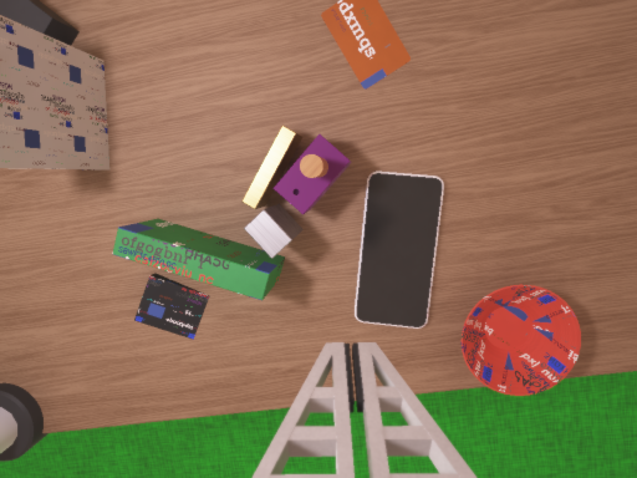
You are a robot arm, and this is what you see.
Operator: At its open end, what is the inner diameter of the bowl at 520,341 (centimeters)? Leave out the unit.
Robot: 11
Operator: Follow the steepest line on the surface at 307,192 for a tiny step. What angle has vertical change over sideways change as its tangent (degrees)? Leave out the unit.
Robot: 0
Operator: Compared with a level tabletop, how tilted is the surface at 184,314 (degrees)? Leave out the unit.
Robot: 12
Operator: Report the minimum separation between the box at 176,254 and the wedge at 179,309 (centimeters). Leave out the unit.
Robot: 3
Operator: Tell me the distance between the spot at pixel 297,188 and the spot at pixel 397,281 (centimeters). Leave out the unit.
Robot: 15
